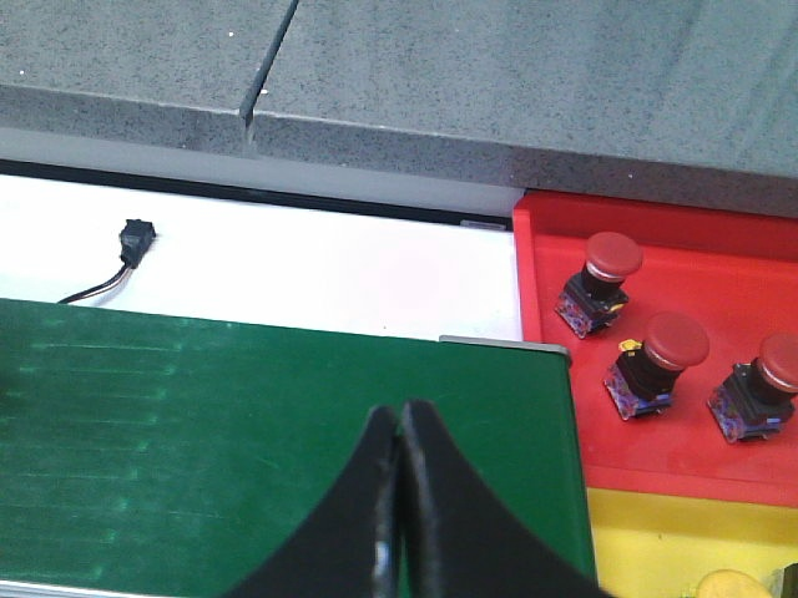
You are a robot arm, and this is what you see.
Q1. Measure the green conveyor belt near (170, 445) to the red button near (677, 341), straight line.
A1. 0.288 m or so.

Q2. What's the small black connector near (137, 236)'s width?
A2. 0.023 m or so.

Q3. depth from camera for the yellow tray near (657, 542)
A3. I'd say 0.359 m.

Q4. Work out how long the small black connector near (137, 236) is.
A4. My estimate is 0.038 m.

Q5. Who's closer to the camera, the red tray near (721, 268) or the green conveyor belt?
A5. It looks like the green conveyor belt is nearer.

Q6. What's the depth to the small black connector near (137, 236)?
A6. Estimated at 0.476 m.

